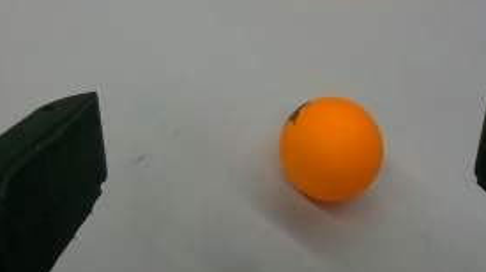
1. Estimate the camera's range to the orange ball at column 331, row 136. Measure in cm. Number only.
13.6
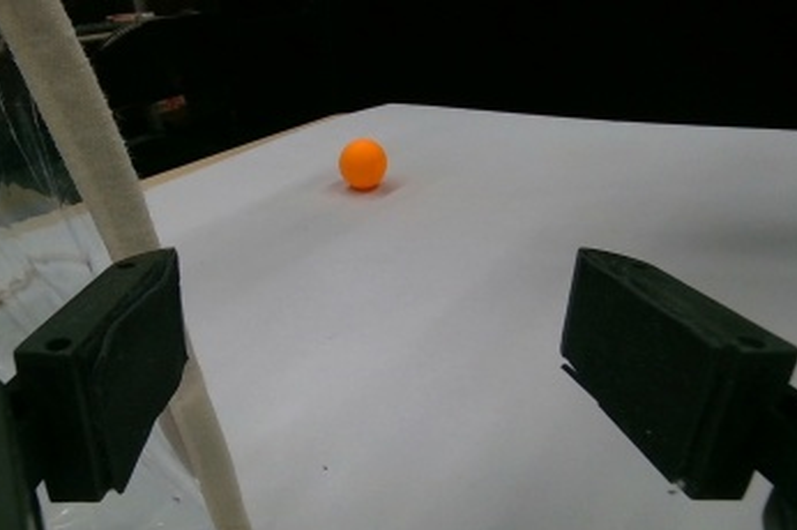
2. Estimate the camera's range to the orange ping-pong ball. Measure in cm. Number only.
40.4
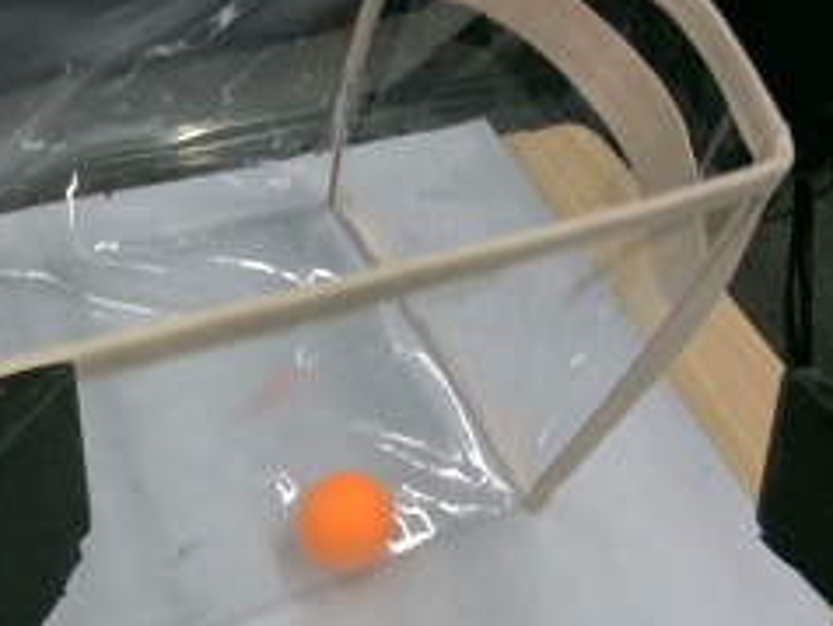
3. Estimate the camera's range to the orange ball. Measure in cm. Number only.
31.0
